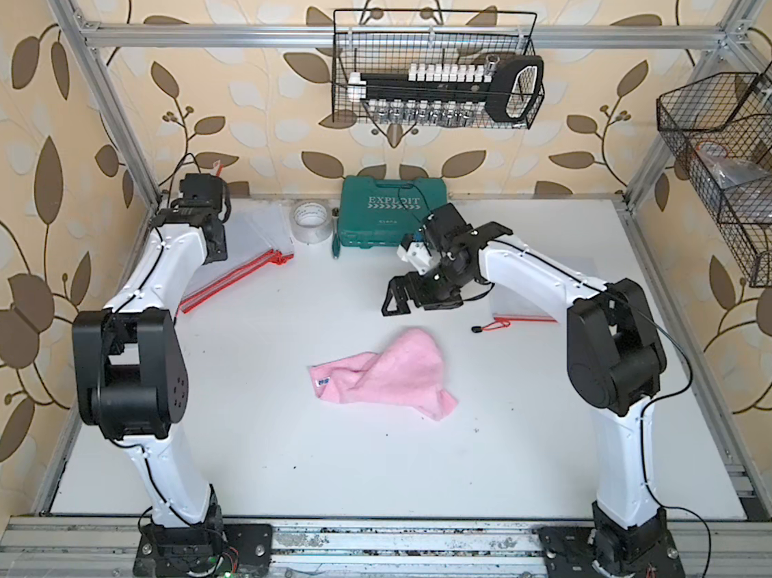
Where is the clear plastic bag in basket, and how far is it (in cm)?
(752, 193), 71.3 cm
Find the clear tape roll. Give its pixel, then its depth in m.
(311, 222), 1.168 m
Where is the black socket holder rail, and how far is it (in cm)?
(425, 93), 86.0 cm
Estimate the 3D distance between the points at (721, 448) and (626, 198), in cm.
60.3
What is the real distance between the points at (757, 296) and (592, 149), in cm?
44.5
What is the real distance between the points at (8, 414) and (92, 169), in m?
0.48
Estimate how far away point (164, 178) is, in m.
1.24
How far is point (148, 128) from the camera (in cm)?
111.3
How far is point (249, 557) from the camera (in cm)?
74.6
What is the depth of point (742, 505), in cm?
79.8
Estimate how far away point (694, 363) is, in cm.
99.1
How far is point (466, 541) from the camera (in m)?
0.77
